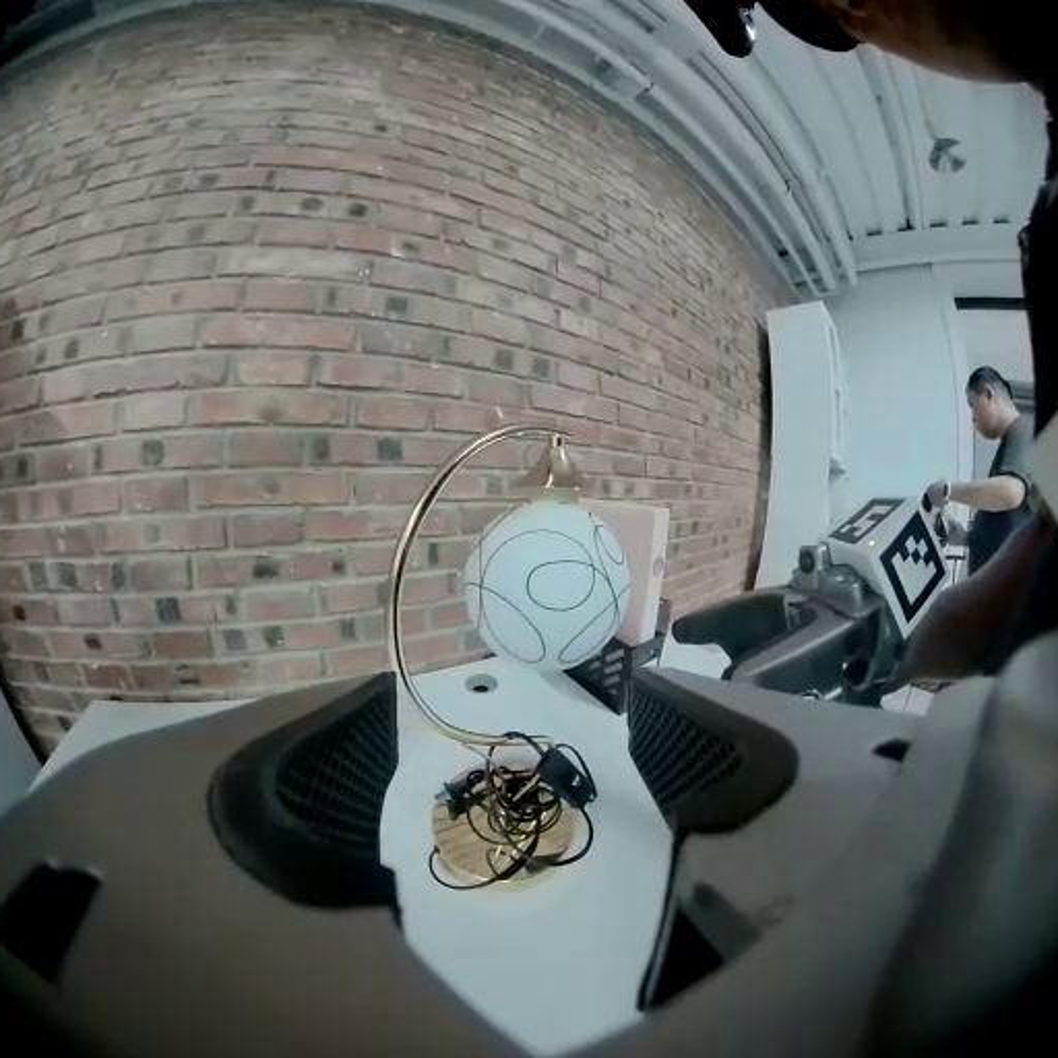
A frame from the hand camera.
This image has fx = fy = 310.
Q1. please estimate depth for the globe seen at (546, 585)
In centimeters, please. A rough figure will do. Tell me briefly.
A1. The depth of the globe seen at (546, 585) is 19 centimeters.

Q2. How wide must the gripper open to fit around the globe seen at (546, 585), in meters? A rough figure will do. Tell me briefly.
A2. The true width of the globe seen at (546, 585) is 0.12 meters.

